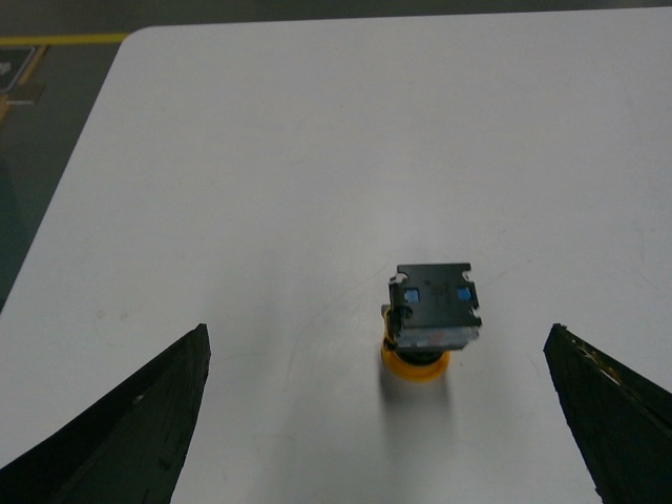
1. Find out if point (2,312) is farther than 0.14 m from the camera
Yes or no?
Yes
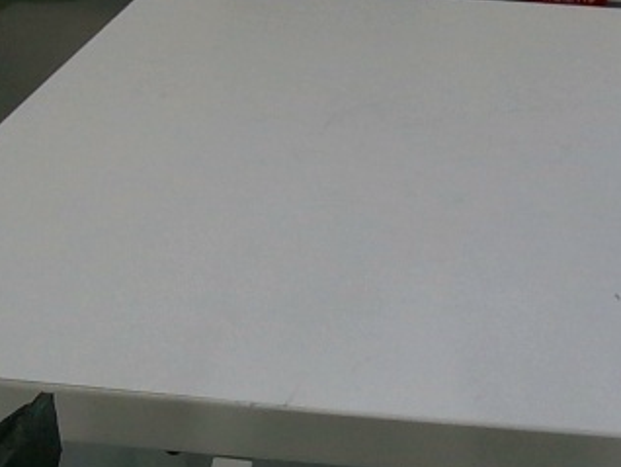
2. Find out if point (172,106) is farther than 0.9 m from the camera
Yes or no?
No
